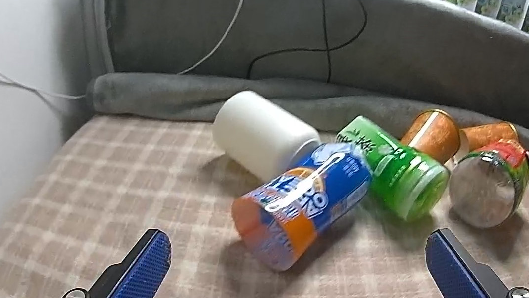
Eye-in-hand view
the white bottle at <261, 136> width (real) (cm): 6.7
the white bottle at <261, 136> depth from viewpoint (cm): 27.9
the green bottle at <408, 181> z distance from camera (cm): 26.0
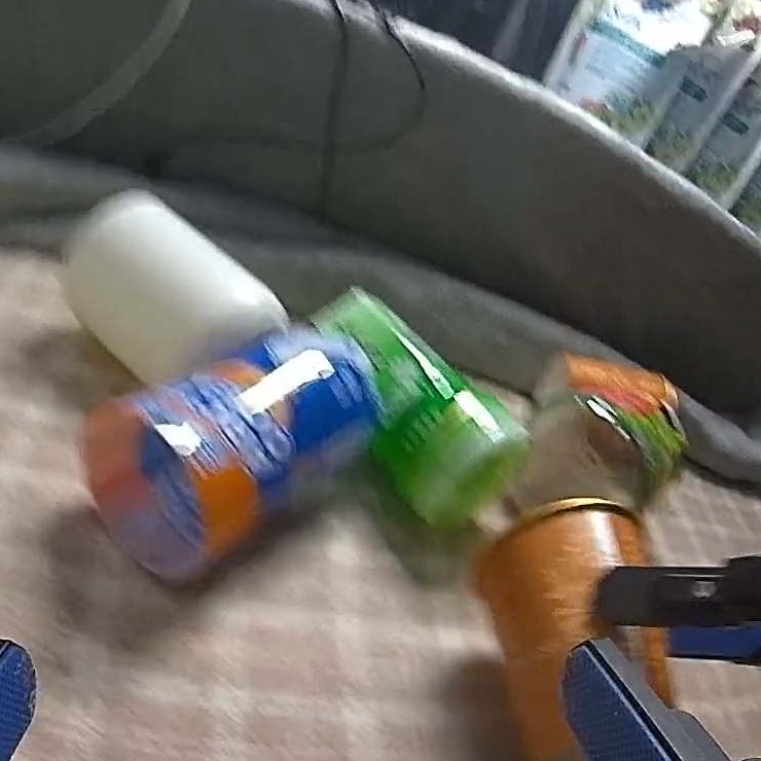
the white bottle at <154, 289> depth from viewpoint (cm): 26.1
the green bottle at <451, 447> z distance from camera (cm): 26.8
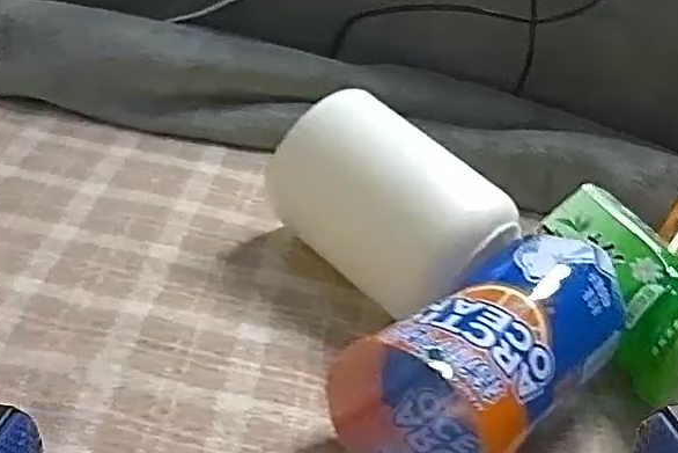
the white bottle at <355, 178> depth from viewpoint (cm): 28.9
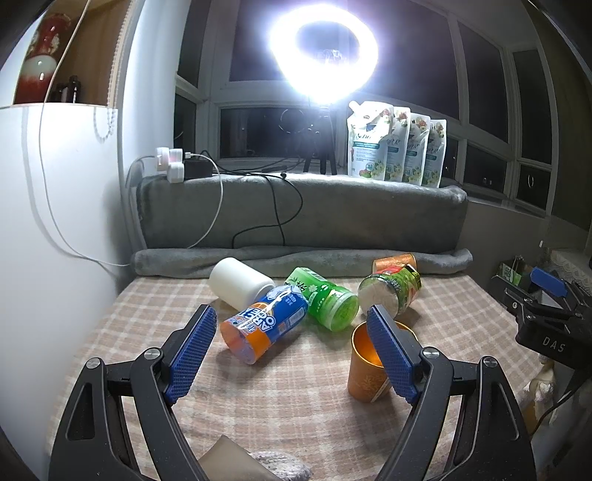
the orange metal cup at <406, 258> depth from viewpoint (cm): 41.7
